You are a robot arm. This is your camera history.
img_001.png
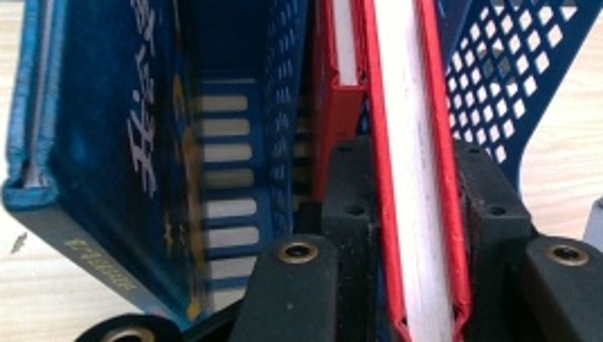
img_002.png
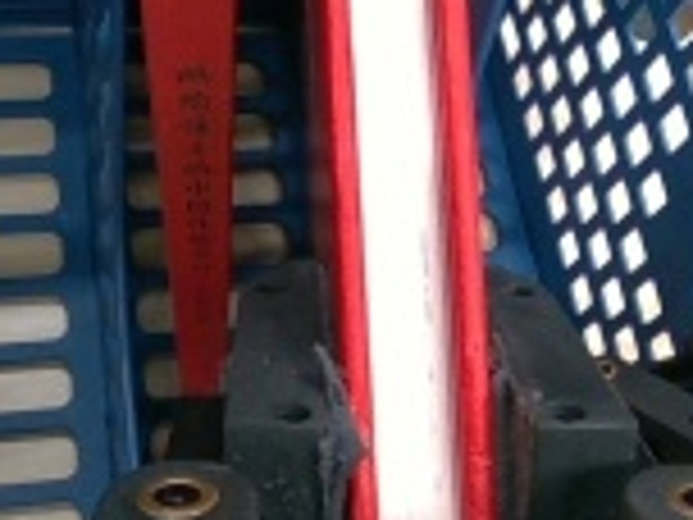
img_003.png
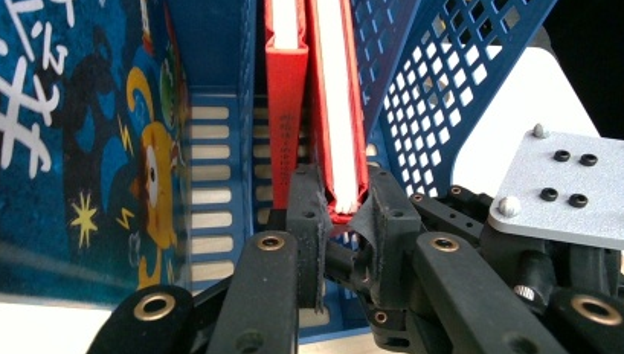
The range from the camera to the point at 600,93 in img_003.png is 1081 mm.
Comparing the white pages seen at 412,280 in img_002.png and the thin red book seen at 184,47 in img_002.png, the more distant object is the thin red book.
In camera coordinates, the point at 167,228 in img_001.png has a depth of 184 mm.
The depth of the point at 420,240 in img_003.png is 75 mm.
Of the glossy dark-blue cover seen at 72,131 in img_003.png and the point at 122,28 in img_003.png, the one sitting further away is the point at 122,28 in img_003.png.
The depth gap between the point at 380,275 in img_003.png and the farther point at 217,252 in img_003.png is 214 mm.
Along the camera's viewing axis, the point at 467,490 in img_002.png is 89 mm out.
